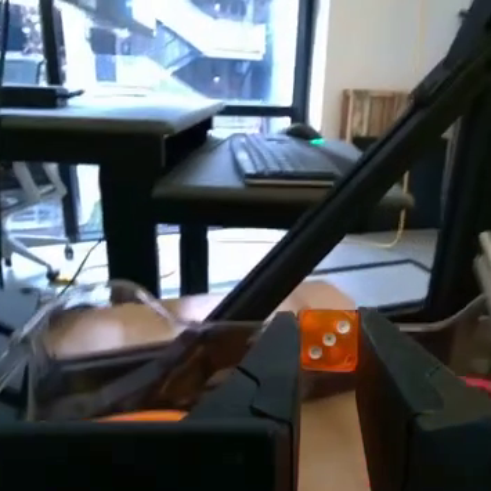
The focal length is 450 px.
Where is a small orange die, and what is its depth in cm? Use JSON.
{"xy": [329, 325], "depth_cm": 10.0}
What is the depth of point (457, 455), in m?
0.05
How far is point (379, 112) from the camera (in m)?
3.09
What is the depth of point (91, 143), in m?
0.58
